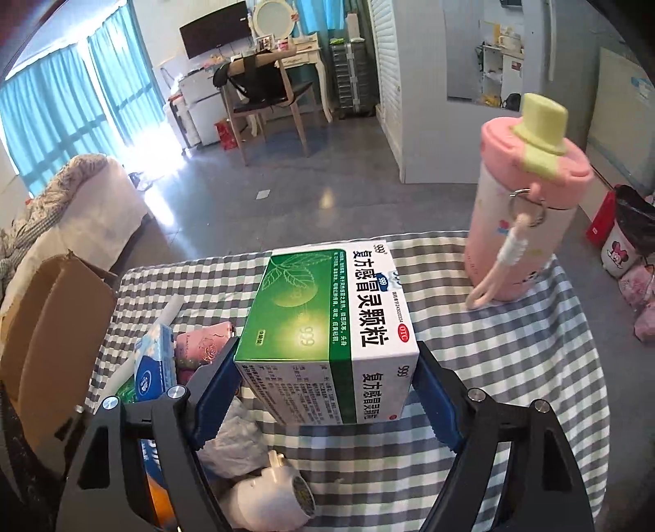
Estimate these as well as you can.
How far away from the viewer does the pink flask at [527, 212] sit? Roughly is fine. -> ~11 centimeters
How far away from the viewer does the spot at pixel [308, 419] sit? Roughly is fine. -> ~12 centimeters
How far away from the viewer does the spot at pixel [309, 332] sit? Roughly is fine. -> ~10 centimeters
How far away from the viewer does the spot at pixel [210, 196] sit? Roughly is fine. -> ~143 centimeters
